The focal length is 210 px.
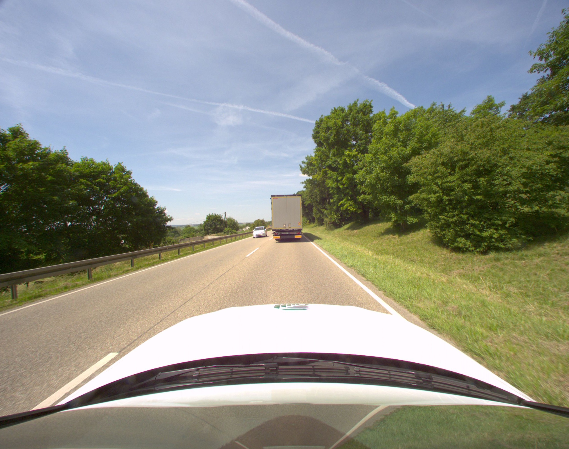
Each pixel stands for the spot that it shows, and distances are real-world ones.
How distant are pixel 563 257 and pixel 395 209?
10.6 m

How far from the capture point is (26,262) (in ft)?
48.9

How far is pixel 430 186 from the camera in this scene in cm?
968

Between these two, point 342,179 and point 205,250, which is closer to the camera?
point 205,250

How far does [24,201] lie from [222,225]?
191 feet

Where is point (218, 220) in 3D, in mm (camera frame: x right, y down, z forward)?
(-23525, -1087, 72059)

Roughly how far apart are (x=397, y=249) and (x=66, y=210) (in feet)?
68.5

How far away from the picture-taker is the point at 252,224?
234 ft

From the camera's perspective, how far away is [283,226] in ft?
56.5

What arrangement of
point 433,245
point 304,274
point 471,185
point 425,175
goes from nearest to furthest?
point 304,274, point 471,185, point 425,175, point 433,245

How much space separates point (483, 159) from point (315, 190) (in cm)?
3640

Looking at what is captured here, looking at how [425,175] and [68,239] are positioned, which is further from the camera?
[68,239]

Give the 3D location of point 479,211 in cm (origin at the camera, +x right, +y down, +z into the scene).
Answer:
(732, -44, 818)

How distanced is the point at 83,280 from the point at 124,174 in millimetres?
17468

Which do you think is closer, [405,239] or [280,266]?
[280,266]

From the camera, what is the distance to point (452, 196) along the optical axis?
858 cm

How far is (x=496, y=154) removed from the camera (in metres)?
6.86

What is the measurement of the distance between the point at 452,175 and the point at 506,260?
3.78 meters

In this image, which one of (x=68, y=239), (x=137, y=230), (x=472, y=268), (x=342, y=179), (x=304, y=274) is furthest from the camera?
(x=342, y=179)

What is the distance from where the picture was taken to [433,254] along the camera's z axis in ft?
30.7

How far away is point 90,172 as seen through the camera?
718 inches

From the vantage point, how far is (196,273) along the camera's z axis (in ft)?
24.1

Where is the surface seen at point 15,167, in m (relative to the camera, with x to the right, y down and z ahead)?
(-17.68, -3.56, 13.82)
